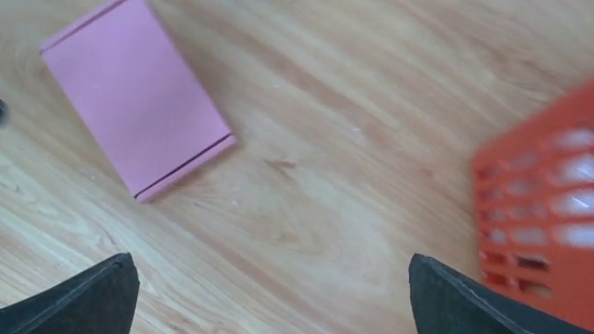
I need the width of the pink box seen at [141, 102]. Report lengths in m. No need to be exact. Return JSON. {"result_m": 0.08}
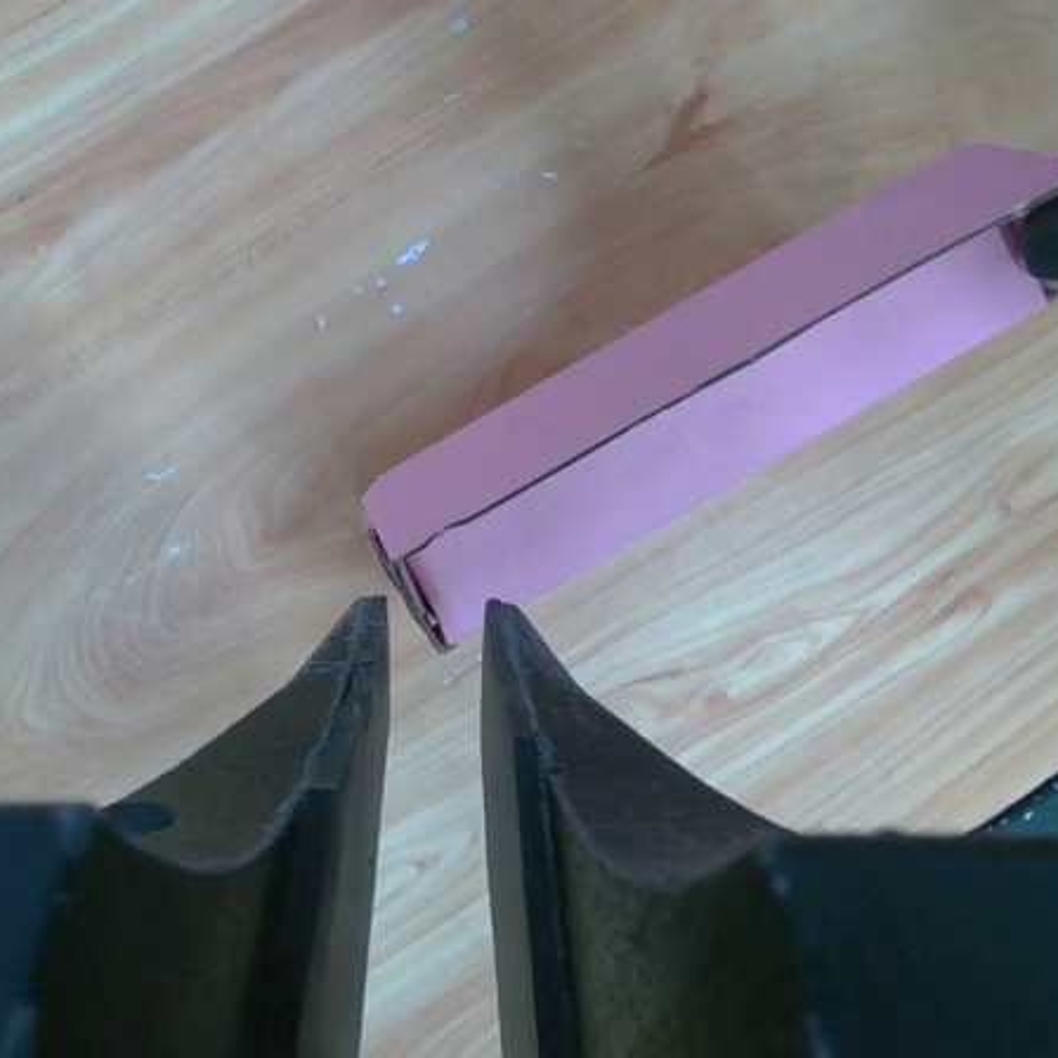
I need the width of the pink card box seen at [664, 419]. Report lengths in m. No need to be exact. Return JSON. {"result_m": 0.03}
